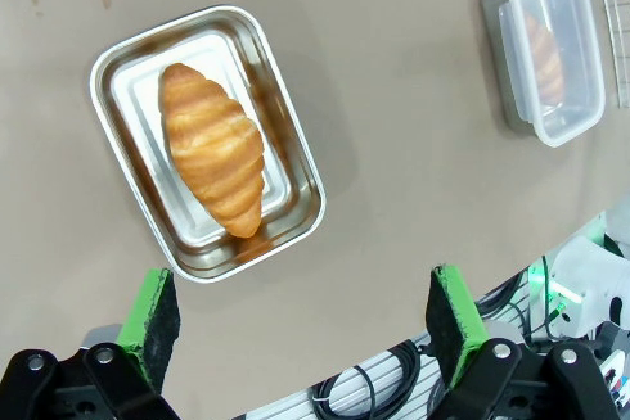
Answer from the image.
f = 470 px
Comparing the white lid and the bread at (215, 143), the physically smaller object is the bread.
Vertical direction of the bread from the white lid in the frame: down
Compared with the bread, the white lid sits to the right in the photo.
